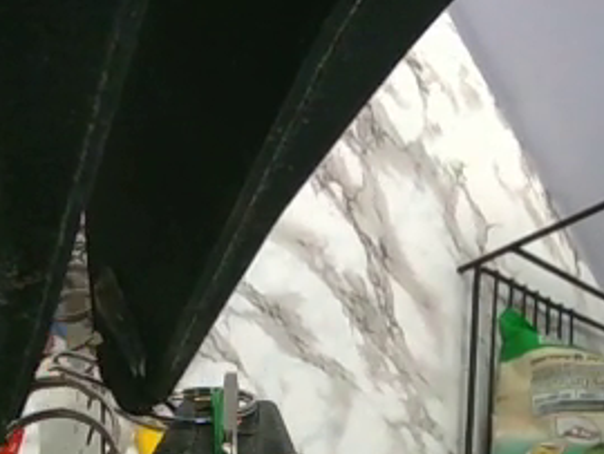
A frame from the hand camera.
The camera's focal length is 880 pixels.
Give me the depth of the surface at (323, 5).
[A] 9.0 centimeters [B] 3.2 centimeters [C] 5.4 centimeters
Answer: [A]
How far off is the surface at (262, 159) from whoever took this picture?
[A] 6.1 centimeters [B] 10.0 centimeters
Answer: [B]
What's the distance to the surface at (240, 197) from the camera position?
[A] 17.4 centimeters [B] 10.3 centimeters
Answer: [B]
